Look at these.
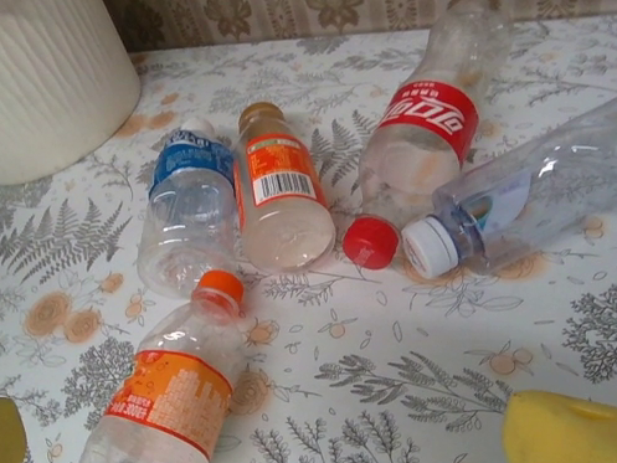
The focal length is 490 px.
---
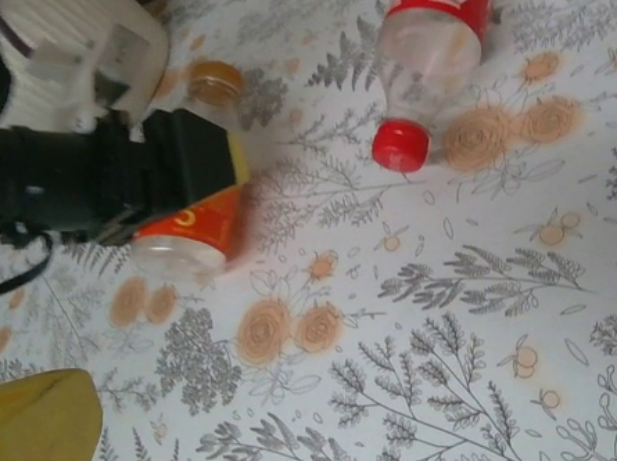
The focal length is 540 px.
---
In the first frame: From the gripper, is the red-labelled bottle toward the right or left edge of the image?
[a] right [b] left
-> a
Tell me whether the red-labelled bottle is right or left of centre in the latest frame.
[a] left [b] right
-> b
